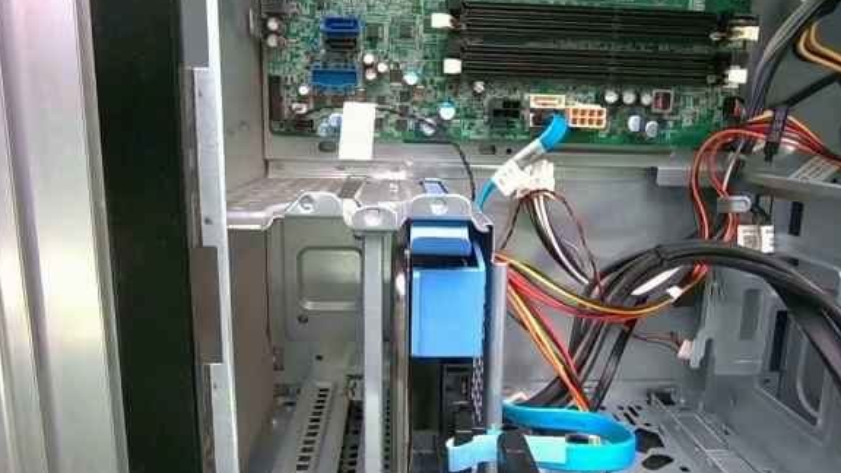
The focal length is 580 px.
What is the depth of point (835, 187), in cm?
23.0
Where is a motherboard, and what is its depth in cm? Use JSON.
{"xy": [470, 5], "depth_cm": 27.9}
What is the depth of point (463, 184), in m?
0.31
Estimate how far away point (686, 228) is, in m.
0.33
